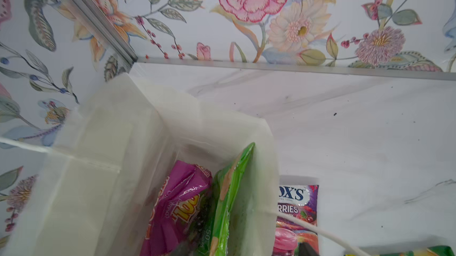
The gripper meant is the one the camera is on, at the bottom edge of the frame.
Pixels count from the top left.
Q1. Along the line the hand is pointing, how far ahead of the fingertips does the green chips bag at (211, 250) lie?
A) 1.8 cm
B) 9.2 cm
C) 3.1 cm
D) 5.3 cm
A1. D)

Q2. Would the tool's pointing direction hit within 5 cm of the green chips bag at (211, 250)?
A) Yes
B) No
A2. B)

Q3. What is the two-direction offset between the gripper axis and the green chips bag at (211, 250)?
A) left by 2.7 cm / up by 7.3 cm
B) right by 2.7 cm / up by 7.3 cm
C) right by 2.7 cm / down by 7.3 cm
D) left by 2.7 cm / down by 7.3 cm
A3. D)

